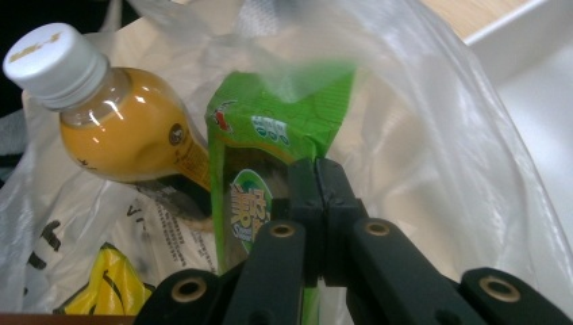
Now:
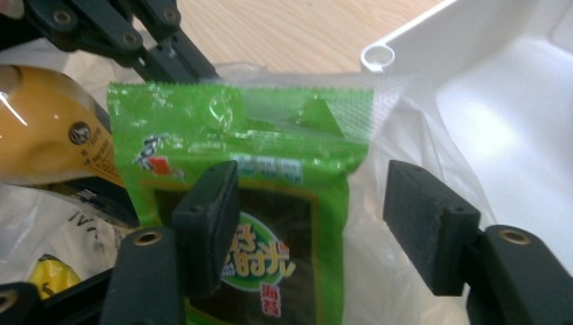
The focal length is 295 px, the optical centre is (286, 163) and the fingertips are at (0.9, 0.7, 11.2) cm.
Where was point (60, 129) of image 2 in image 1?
[163, 131]
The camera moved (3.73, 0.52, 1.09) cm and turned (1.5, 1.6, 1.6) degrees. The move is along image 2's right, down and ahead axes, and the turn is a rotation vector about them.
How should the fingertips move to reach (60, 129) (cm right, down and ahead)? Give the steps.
Match in image 1: (163, 131)
Lens distortion: small
Without the rotation = (163, 131) rotated by (-1.5, -1.6, -1.6) degrees = (153, 142)
Disparity in x = 153 - 60 = 93 px
Pixels from centre = 153 - 286 = -133 px
Depth = (focal length × move right - pixels from centre × move ahead) / disparity = (295 × 3.73 - (-133) × 1.09) / 93 = (1100.35 - (-144.97)) / 93 = 1245.32 / 93 = 13.4 cm
Right of the camera = (x - centre x) × depth / focal length = (60 - 286) × 13.4 / 295 = -10.3 cm
Down from the camera = (y - centre y) × depth / focal length = (129 - 163) × 13.4 / 295 = -1.5 cm
From the fingertips = (right, down, depth) - fingertips = (-10.3, -1.5, 13.4) - (0.9, 0.7, 11.2) = (-11.2, -2.2, 2.2) cm
Is that point where the fingertips would close? no
